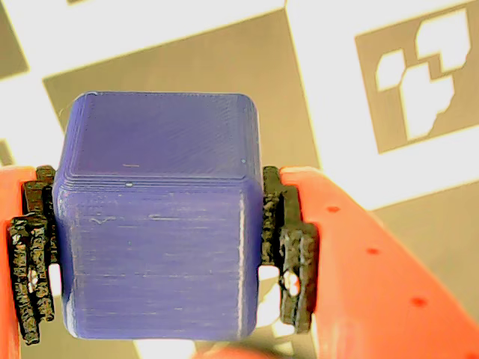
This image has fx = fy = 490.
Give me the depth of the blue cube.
Looking through the camera, the blue cube is about 10.6 cm away.
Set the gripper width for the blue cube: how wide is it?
The estimated width of the blue cube is 4.6 cm.
